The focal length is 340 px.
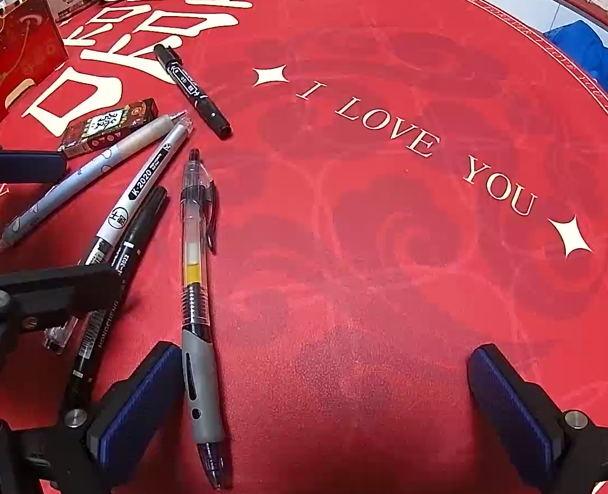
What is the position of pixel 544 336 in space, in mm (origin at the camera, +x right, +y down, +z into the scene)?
(97, 36, 110)

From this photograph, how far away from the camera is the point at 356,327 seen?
118 mm

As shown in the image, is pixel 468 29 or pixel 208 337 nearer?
pixel 208 337

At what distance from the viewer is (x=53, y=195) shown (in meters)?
0.15

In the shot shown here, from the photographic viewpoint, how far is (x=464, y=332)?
11.5cm

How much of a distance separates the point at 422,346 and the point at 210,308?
79 mm

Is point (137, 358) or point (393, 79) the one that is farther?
point (393, 79)

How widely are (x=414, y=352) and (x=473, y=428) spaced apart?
1.44 inches

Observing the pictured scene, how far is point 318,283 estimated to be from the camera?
0.418ft

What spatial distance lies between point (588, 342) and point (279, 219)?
0.15 meters

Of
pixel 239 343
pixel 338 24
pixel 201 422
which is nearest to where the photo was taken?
pixel 201 422

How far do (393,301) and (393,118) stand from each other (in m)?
0.10

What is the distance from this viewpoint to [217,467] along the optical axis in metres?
0.09

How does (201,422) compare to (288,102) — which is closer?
(201,422)

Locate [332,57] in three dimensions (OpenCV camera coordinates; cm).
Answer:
(1.8, -12.7, 20.4)

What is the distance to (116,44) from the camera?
250mm

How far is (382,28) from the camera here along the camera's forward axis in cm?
22.9

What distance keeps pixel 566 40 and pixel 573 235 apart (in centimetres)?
125.4

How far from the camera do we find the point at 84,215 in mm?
149

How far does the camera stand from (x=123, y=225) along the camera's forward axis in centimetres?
13.8

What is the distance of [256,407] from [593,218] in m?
0.19

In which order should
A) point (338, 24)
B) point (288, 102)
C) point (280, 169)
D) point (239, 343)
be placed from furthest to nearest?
point (338, 24) → point (288, 102) → point (280, 169) → point (239, 343)

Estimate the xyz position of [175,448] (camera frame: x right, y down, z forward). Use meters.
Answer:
(-0.046, 0.070, 0.099)
